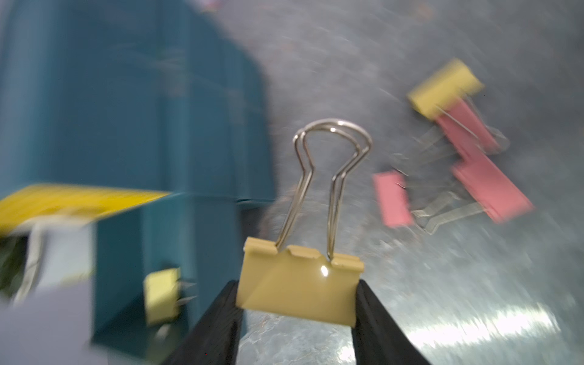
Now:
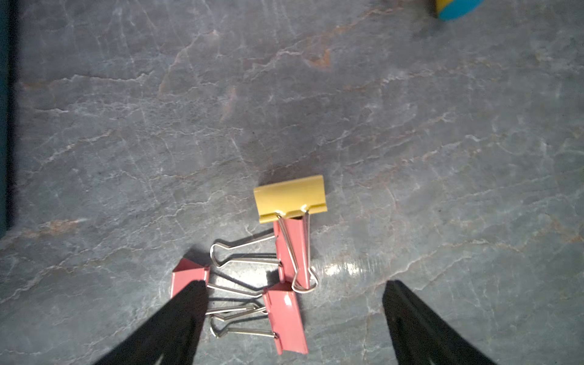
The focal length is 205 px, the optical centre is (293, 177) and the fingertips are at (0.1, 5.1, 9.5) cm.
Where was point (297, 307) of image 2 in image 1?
[498, 168]
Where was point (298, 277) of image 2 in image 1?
[486, 144]
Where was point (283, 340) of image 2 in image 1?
[498, 206]
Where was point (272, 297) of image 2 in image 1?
[467, 173]
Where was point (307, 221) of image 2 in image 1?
[470, 102]
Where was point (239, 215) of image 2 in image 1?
[402, 129]
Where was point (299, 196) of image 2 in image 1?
[450, 85]
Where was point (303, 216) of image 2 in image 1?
[463, 99]
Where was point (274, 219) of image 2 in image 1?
[437, 115]
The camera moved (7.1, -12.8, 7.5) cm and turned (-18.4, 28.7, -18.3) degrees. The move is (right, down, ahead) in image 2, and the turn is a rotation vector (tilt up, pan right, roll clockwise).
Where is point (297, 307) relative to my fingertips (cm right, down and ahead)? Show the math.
Same point in image 1: (498, 168)
Lens distortion: small
Without the rotation = (498, 168) rotated by (18.4, -28.7, 18.3) degrees = (359, 147)
Parallax in y = 147 - 307 = -160 px
Pixels from centre = 147 - 177 = -30 px
Depth = (focal length · move down - pixels from centre · move ahead) / parallax = (205 · (-12.8) - (-30) · 7.5) / (-160) = (-2624 - (-225)) / (-160) = -2399 / (-160) = 15.0 cm
Right of the camera ≈ 0.3 cm
Down from the camera ≈ 8.9 cm
Offset = (right, down, depth) - fingertips = (0.3, 8.9, 15.0) - (0.1, 5.1, 9.5) = (0.2, 3.8, 5.5) cm
Would the fingertips close on that exact spot? no
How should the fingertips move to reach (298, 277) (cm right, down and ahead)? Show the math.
Same point in image 1: (486, 144)
Lens distortion: small
Without the rotation = (486, 144) rotated by (18.4, -28.7, 18.3) degrees = (362, 127)
Parallax in y = 127 - 277 = -150 px
Pixels from centre = 127 - 177 = -50 px
Depth = (focal length · move down - pixels from centre · move ahead) / parallax = (205 · (-12.8) - (-50) · 7.5) / (-150) = (-2624 - (-375)) / (-150) = -2249 / (-150) = 15.0 cm
Right of the camera ≈ 0.4 cm
Down from the camera ≈ 6.7 cm
Offset = (right, down, depth) - fingertips = (0.4, 6.7, 15.0) - (0.1, 5.1, 9.5) = (0.3, 1.6, 5.5) cm
Would the fingertips close on that exact spot? no
